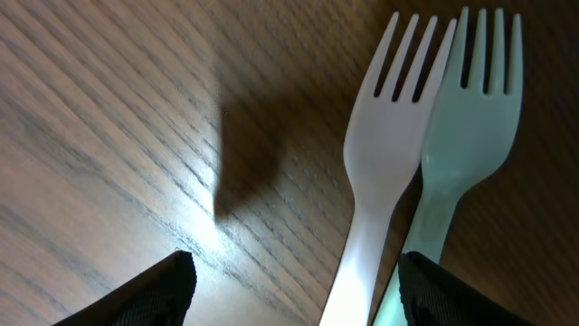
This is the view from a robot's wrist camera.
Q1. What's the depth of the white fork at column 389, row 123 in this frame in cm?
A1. The depth is 9.4 cm.

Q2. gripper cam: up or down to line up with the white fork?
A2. Go up.

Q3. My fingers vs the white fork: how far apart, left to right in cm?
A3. 3.2 cm to the right, more or less.

